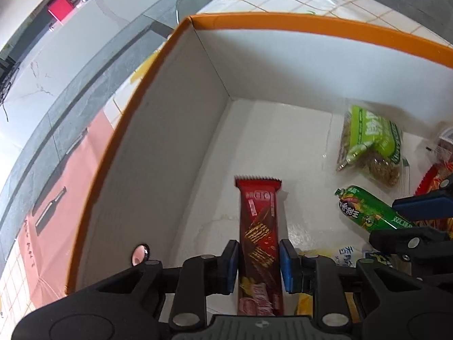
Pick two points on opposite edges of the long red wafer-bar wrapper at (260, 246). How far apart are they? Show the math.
Actual size ≈ 2.1 cm
Edges: (241, 246), (278, 246)
Size in the image = 278 - 241 = 37 px
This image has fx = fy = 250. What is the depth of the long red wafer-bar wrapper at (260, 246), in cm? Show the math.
Distance from the camera = focal length * actual size / size in the image = 250 * 2.1 / 37 = 14.2 cm
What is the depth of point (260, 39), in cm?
16.9
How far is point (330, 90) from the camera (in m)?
0.204
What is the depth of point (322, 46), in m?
0.158
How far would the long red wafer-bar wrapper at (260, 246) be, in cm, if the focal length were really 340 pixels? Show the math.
Distance from the camera = focal length * actual size / size in the image = 340 * 2.1 / 37 = 19.3 cm
